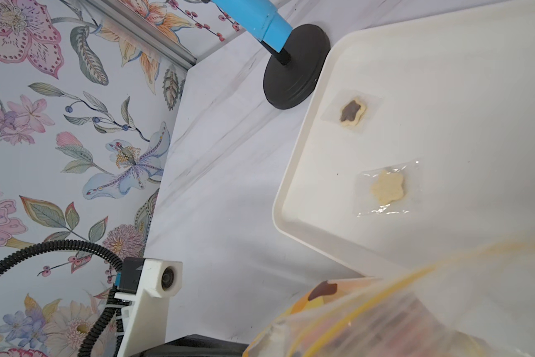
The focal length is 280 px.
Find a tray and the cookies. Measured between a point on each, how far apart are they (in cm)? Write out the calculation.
Tray: at (497, 110), depth ≈ 21.5 cm
Cookies: at (389, 188), depth ≈ 26.0 cm
Difference in the image plane ≈ 8.3 cm
Depth difference = 26.0 - 21.5 = 4.5 cm
Straight-line distance = √(difference in the image plane² + depth difference²) = √(8.3² + 4.5²) = 9.4 cm
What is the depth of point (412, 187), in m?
0.24
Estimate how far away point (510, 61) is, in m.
0.22
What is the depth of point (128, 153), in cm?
64.1
